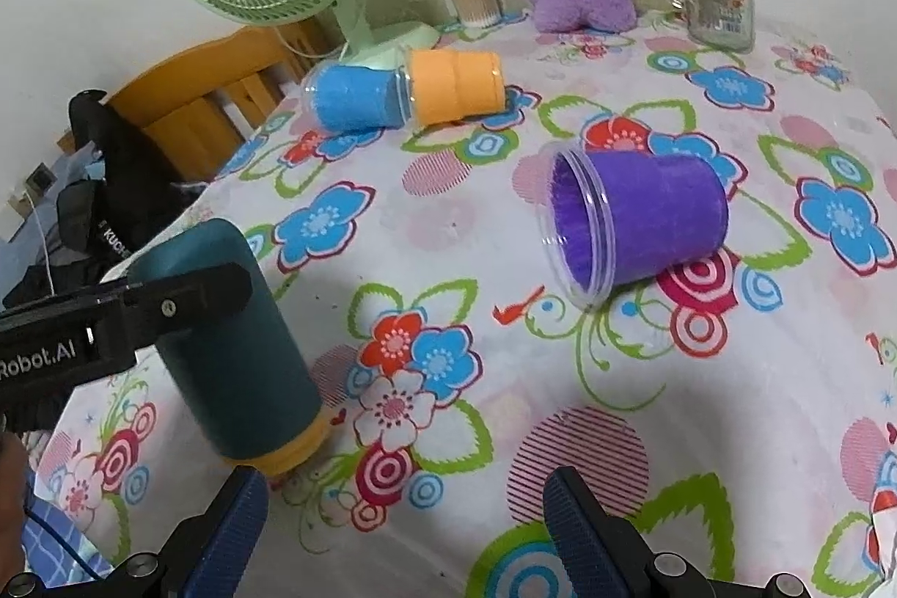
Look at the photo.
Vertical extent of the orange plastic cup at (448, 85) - 0.063 metres.
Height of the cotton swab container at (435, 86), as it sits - 0.063 metres.
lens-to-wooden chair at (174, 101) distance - 0.742 metres.
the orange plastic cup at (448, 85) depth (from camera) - 0.297 metres.
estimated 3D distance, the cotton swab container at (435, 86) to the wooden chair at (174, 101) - 0.743 metres.
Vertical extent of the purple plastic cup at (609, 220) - 0.074 metres.
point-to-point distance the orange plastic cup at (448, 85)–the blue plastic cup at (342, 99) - 0.103 metres.
